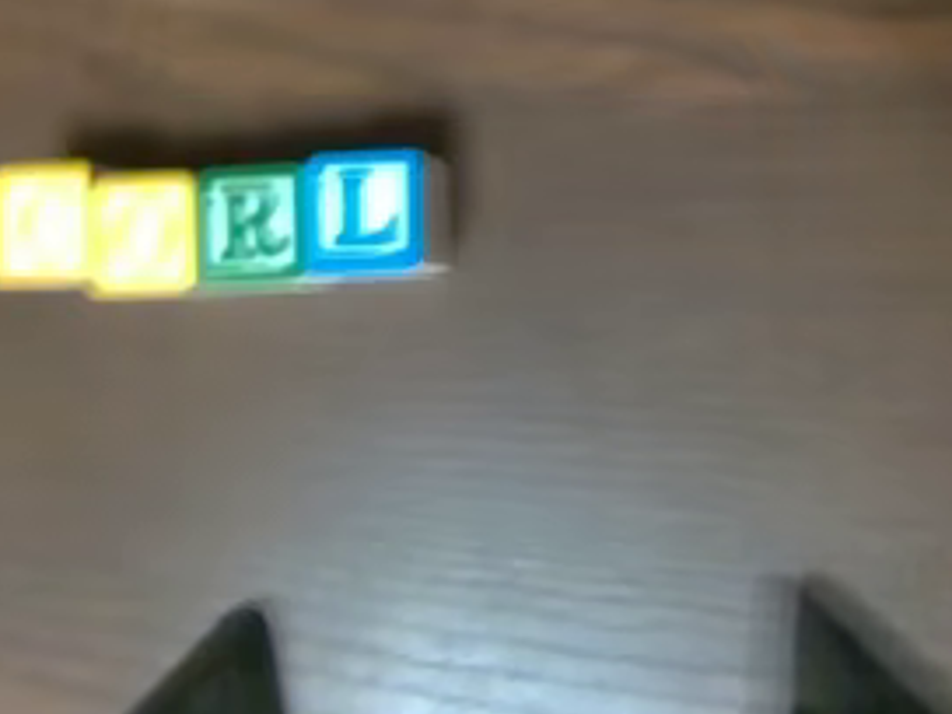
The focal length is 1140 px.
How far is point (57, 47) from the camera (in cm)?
34.0
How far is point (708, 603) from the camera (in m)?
0.30
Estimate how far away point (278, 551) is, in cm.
32.3
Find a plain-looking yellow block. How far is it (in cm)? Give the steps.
Location: (145, 201)
Edge pixels: (145, 173), (145, 295)
Span in the image = 295 - 173 = 122 px
True span ~ 3.2 cm
Distance = focal length * true span / span in the image = 1140 * 3.2 / 122 = 29.9 cm
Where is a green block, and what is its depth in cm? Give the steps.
Location: (253, 218)
Edge pixels: (252, 166), (252, 285)
Span in the image = 285 - 166 = 119 px
True span ~ 3.1 cm
Distance = focal length * true span / span in the image = 1140 * 3.1 / 119 = 29.7 cm
